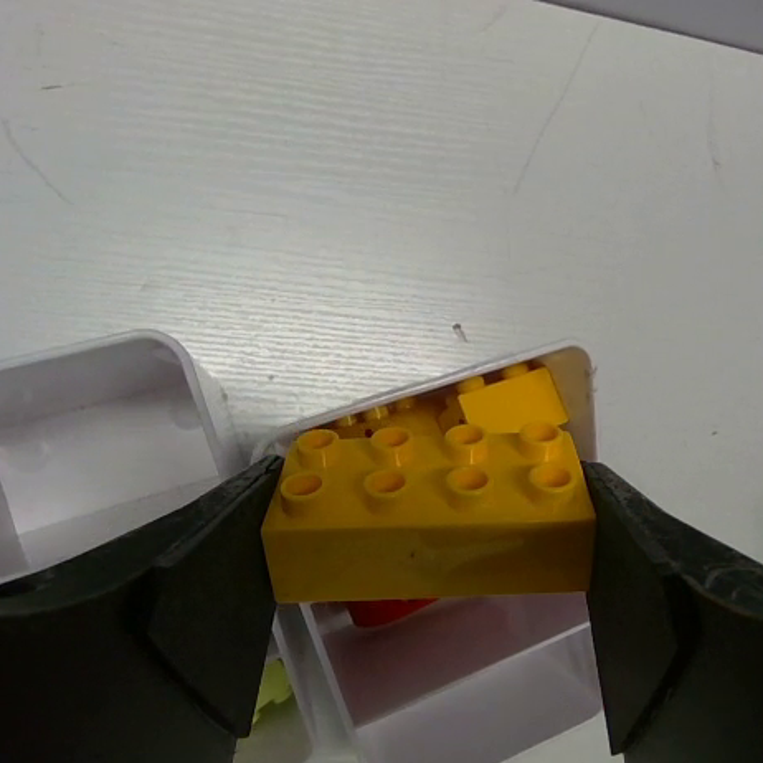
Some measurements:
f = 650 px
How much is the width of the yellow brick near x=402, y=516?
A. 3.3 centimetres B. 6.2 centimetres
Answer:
A
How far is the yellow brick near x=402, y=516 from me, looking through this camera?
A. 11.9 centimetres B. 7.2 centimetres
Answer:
A
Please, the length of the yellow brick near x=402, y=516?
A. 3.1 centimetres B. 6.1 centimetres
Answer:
B
